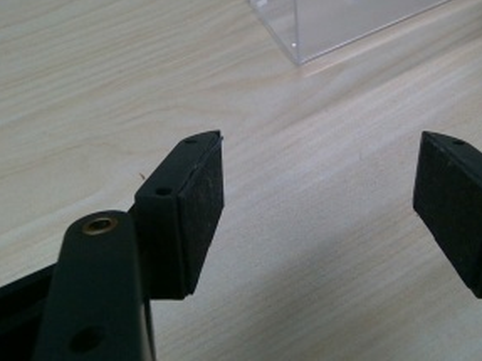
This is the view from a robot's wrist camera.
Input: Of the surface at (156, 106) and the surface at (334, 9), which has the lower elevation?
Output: the surface at (156, 106)
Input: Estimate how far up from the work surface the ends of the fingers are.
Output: 4.1 cm
